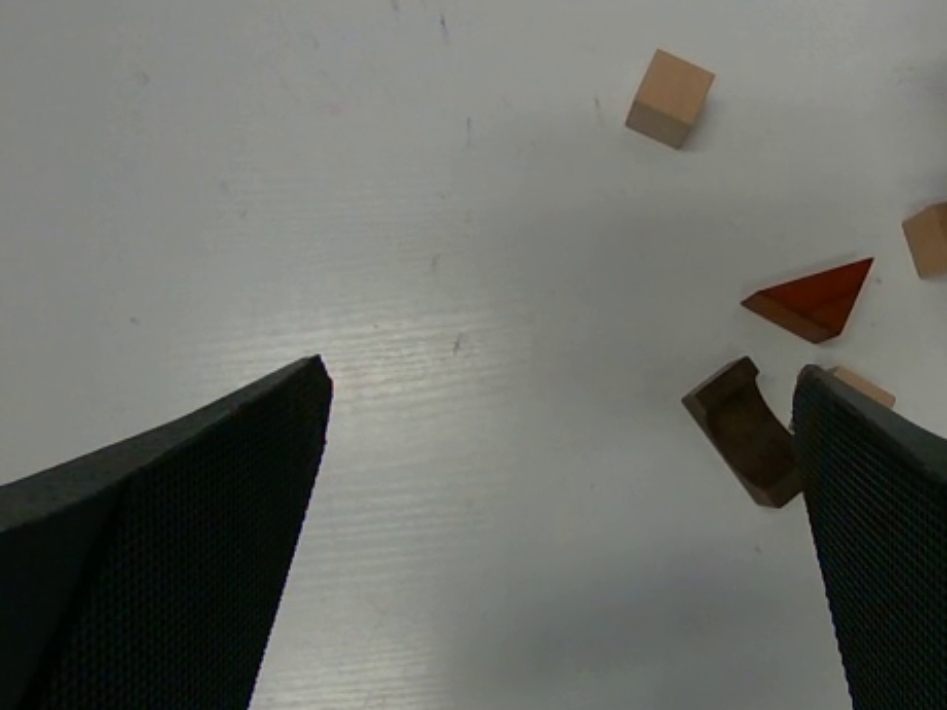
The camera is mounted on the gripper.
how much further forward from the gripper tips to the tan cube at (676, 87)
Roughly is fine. 23 cm
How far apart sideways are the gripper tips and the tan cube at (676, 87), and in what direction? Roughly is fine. 4 cm to the right
